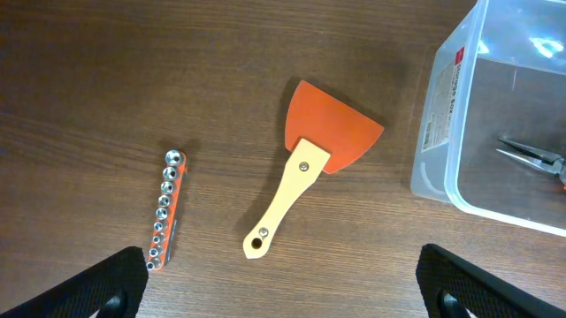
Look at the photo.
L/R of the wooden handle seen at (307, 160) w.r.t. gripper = Right.
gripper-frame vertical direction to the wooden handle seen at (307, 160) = Down.
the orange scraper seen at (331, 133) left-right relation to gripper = Right.
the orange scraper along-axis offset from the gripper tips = 201 millimetres.
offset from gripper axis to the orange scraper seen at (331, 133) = 49 millimetres right, 32 millimetres down.
